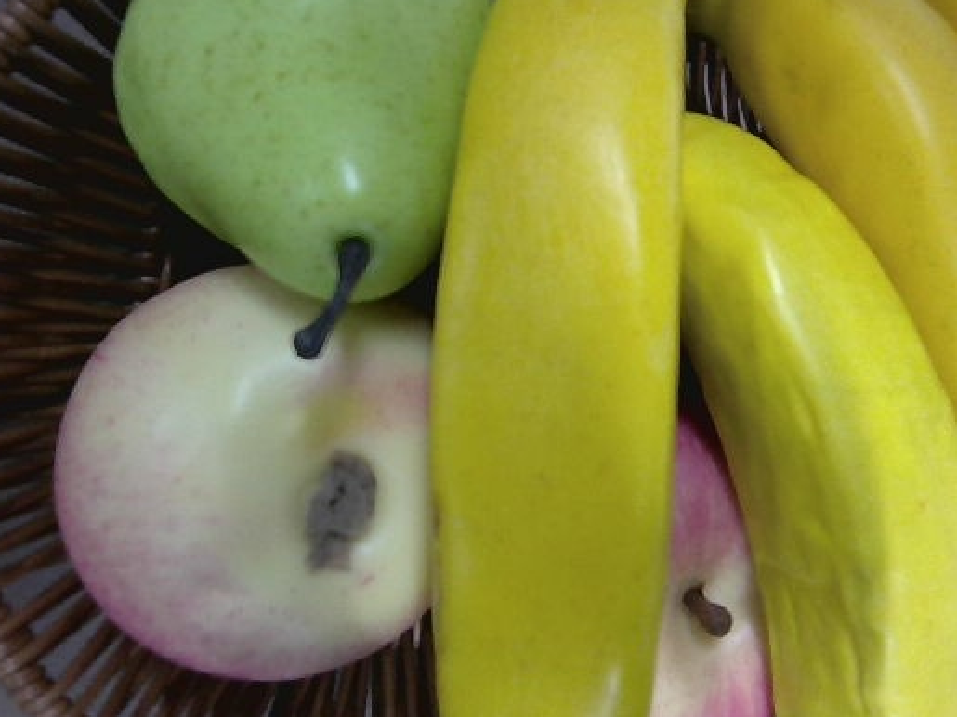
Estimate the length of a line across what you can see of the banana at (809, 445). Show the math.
Real size ≈ 3.9 cm
Edge pixels: (730, 465), (950, 412)
Size in the image = √((950 − 730)² + (465 − 412)²) = 226 px
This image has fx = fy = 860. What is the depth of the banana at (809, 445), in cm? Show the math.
Depth = focal length × real size ÷ size in the image = 860 × 3.9 ÷ 226 = 14.8 cm
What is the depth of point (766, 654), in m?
0.17
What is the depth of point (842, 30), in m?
0.15
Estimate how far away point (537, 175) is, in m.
0.12
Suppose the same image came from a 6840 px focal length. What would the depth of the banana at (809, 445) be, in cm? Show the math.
Depth = focal length × real size ÷ size in the image = 6840 × 3.9 ÷ 226 = 118.0 cm
